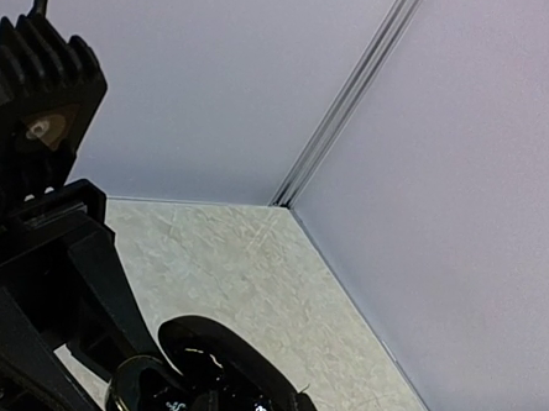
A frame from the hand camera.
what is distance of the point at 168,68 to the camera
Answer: Approx. 58.1 cm.
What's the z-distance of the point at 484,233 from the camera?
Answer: Approx. 58.3 cm.
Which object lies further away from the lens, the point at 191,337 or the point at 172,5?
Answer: The point at 172,5.
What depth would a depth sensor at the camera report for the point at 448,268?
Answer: Approx. 62.4 cm.
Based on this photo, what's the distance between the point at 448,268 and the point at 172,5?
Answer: Approx. 56.4 cm.
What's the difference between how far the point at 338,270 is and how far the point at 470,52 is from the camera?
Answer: Approx. 19.6 cm.
